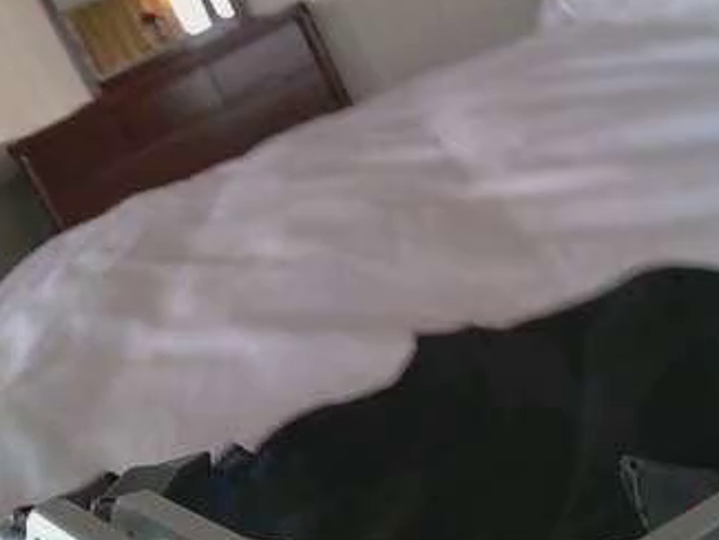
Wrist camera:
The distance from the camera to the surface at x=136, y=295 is seventy-eight centimetres.
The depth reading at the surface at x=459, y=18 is three hundred thirty-one centimetres.
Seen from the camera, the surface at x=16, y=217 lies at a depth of three hundred three centimetres.
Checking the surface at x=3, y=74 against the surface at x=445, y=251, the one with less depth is the surface at x=445, y=251.
